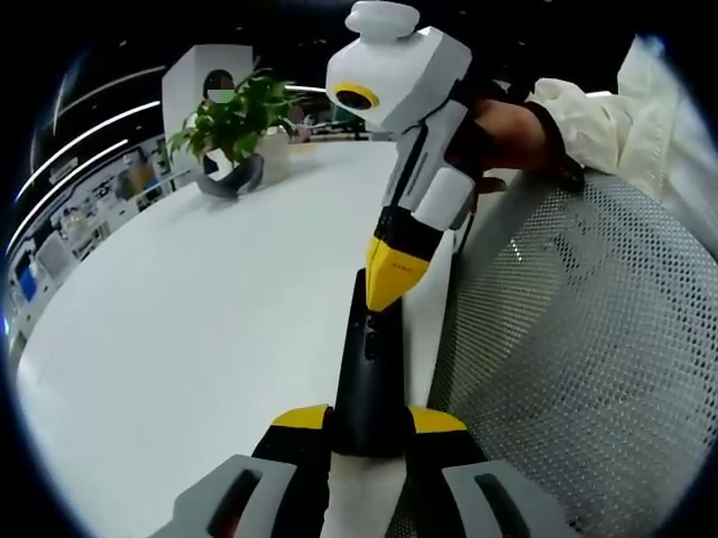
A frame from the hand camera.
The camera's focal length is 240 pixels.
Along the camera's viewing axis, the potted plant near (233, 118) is 37.7 centimeters out.
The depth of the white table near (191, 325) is 17.0 centimeters.
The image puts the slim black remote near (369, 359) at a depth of 12.9 centimeters.
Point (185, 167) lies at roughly 194.9 centimeters from the camera.
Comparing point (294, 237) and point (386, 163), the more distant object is point (386, 163).
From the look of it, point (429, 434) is 7.6 centimeters from the camera.
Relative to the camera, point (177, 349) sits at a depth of 14.9 centimeters.
